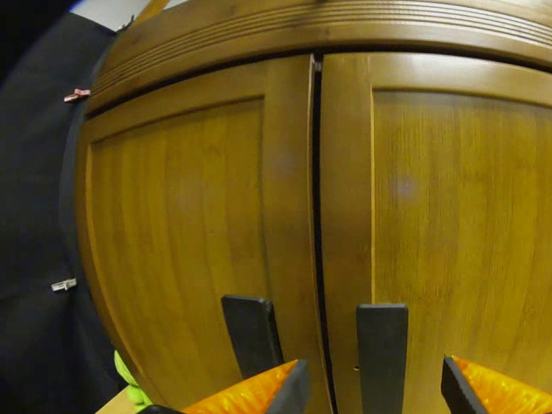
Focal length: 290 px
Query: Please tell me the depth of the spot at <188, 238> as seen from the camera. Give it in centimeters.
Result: 20.7 cm.
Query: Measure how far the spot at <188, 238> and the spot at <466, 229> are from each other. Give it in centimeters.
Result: 19.4 cm.
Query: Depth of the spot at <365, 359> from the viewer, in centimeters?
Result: 15.0 cm.
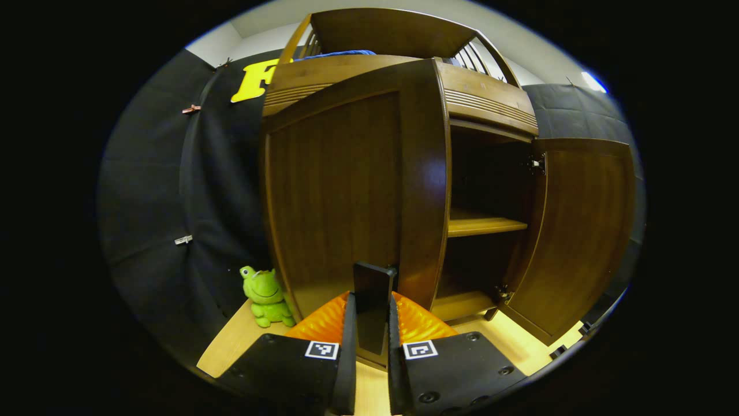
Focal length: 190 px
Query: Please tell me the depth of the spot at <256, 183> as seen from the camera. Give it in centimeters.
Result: 64.8 cm.
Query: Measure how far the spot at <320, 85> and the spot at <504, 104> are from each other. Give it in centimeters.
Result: 35.5 cm.
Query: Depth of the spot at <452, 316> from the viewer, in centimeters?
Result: 38.6 cm.
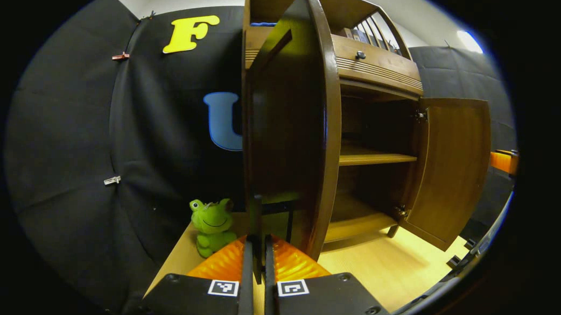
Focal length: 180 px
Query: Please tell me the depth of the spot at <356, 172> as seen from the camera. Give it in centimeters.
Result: 82.6 cm.
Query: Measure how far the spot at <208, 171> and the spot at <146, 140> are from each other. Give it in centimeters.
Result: 36.2 cm.
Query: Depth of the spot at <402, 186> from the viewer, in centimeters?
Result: 52.1 cm.
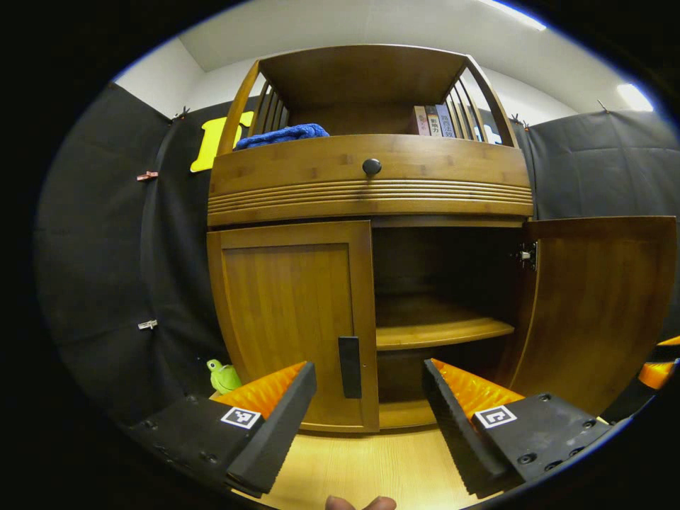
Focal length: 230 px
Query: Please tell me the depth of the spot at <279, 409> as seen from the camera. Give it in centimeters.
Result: 8.2 cm.
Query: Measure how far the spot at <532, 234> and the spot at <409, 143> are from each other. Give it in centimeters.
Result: 25.9 cm.
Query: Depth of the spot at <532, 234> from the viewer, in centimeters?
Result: 26.5 cm.
